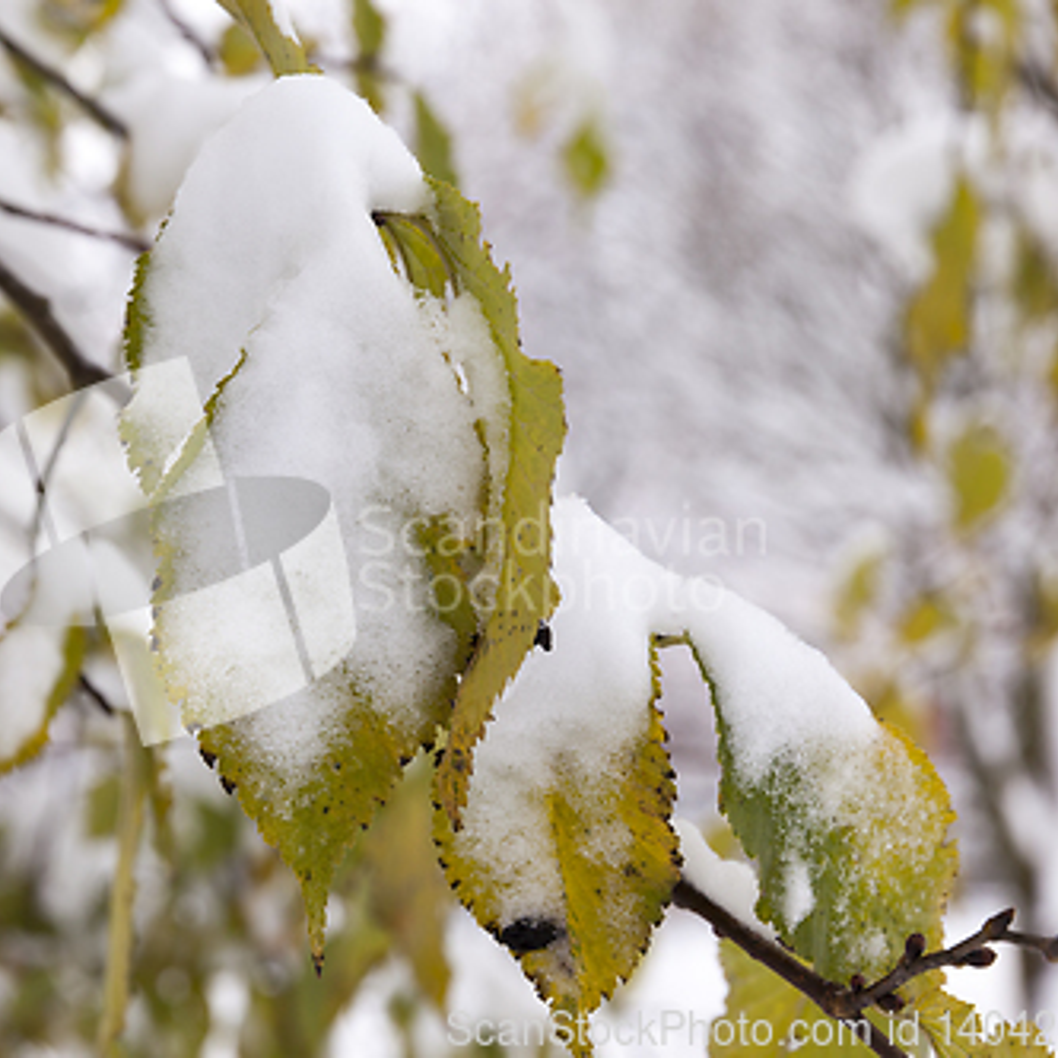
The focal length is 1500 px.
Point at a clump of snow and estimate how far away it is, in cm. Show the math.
Location: (312, 408)
Edges: (293, 77), (319, 751)
Apparent size = √((319 - 293)² + (751 - 77)²) = 675 px
Physical size ≈ 7.8 cm
Depth = focal length · physical size / apparent size = 1500 · 7.8 / 675 = 17.3 cm
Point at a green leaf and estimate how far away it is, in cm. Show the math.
Location: (513, 494)
Edges: (455, 818), (474, 208)
Apparent size = √((474 - 455)² + (818 - 208)²) = 610 px
Physical size ≈ 6.6 cm
Depth = focal length · physical size / apparent size = 1500 · 6.6 / 610 = 16.2 cm
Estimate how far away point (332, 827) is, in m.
0.166
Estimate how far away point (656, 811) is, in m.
0.184
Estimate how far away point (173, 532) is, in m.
0.165
